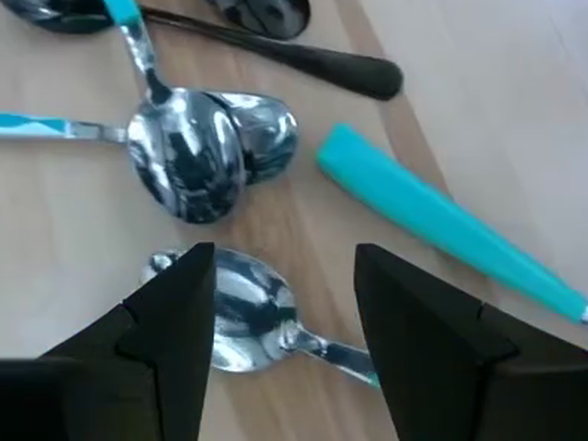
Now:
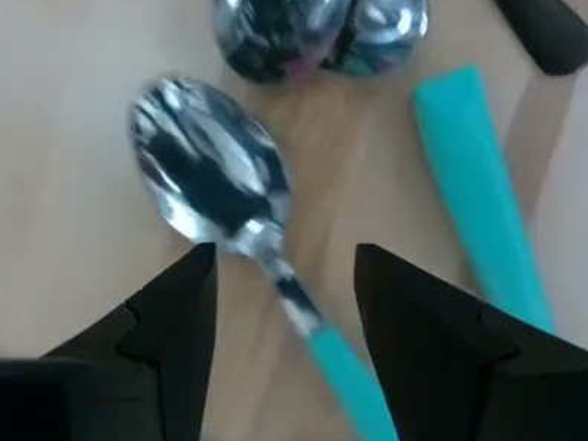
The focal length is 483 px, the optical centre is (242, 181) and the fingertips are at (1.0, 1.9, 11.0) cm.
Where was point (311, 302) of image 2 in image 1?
[355, 353]
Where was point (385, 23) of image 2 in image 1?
[275, 131]
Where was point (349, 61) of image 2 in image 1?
[260, 171]
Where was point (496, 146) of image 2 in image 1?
[390, 159]
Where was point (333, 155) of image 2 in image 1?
[293, 238]
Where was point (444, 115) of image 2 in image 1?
[344, 160]
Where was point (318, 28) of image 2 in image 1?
[230, 161]
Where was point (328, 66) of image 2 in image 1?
[250, 181]
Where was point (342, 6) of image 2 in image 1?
[234, 140]
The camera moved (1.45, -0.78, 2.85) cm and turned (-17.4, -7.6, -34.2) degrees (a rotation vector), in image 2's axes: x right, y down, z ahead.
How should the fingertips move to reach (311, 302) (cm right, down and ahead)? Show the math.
Same point in image 1: (355, 353)
Lens distortion: small
Without the rotation = (355, 353) rotated by (17.4, 7.6, 34.2) degrees = (339, 259)
Parallax in y = 259 - 302 = -43 px
Pixels from centre = 259 - 181 = 78 px
Depth = (focal length × move down - pixels from centre × move ahead) / parallax = (483 × (-0.78) - 78 × 2.85) / (-43) = (-376.74 - 222.3) / (-43) = -599.04 / (-43) = 13.9 cm
Right of the camera = (x - centre x) × depth / focal length = (311 - 242) × 13.9 / 483 = 2.0 cm
Down from the camera = (y - centre y) × depth / focal length = (302 - 181) × 13.9 / 483 = 3.5 cm
From the fingertips = (right, down, depth) - fingertips = (2.0, 3.5, 13.9) - (1.0, 1.9, 11.0) = (1.0, 1.6, 2.9) cm
Would the fingertips close on that exact spot? no
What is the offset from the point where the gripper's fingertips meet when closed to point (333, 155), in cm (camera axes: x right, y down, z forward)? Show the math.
Same point in image 1: (293, 238)
Lens distortion: small
Without the rotation = (293, 238) rotated by (17.4, 7.6, 34.2) degrees = (357, 137)
Parallax in x = 357 - 333 = 24 px
Pixels from centre = 357 - 242 = 115 px
Depth = (focal length × move right - pixels from centre × move ahead) / parallax = (483 × 1.45 - 115 × 2.85) / 24 = (700.35 - 327.75) / 24 = 372.6 / 24 = 15.5 cm
Right of the camera = (x - centre x) × depth / focal length = (333 - 242) × 15.5 / 483 = 2.9 cm
Down from the camera = (y - centre y) × depth / focal length = (155 - 181) × 15.5 / 483 = -0.8 cm
From the fingertips = (right, down, depth) - fingertips = (2.9, -0.8, 15.5) - (1.0, 1.9, 11.0) = (1.9, -2.7, 4.5) cm
Would the fingertips close on that exact spot? no
